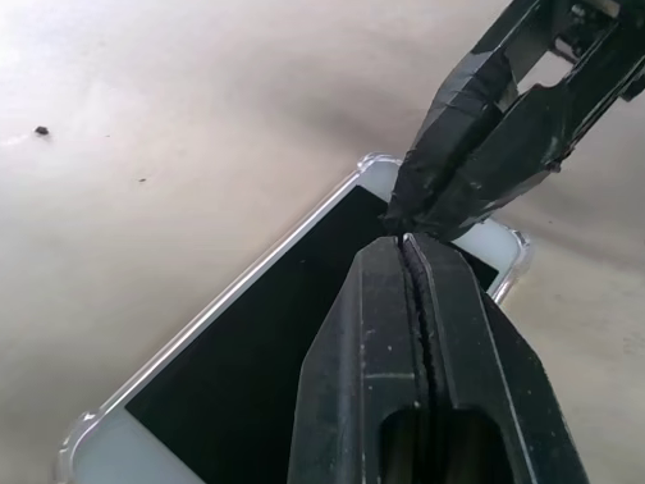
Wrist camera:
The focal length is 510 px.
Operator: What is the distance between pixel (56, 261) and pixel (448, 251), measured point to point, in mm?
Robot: It's about 95 millimeters.
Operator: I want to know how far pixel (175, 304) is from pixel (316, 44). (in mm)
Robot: Approximately 113 millimeters.
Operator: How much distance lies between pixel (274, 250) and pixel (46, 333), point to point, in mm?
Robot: roughly 55 millimeters
